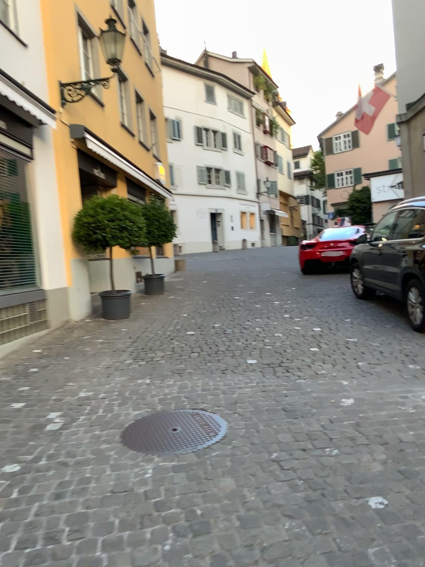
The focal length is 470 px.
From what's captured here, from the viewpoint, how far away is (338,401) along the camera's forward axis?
142 inches

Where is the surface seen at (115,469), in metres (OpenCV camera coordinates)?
(-0.56, 1.11, 2.70)

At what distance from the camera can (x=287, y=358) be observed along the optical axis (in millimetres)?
4785

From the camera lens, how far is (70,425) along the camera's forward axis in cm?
341

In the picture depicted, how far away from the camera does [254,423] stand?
10.6 ft

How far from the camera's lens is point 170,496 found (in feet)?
7.82

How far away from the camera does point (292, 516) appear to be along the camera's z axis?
2.17m

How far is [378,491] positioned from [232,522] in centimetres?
77

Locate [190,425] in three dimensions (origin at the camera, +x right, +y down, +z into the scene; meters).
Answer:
(-0.15, 1.03, 3.26)

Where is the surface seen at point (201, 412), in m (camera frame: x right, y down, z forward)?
(-0.08, 1.00, 3.49)

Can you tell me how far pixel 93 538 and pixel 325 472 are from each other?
1.25 m

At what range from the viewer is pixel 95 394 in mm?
4039

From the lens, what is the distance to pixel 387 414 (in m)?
3.33

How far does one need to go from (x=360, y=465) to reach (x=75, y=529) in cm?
154

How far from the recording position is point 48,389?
4234 millimetres
